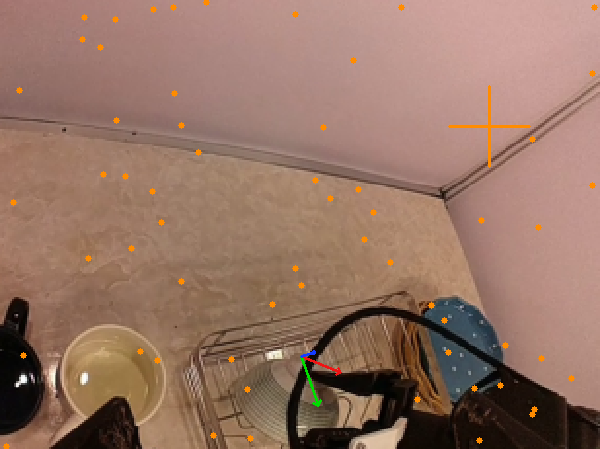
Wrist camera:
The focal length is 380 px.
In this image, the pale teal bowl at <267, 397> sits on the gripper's left.
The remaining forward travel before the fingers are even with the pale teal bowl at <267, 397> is 6.3 in.
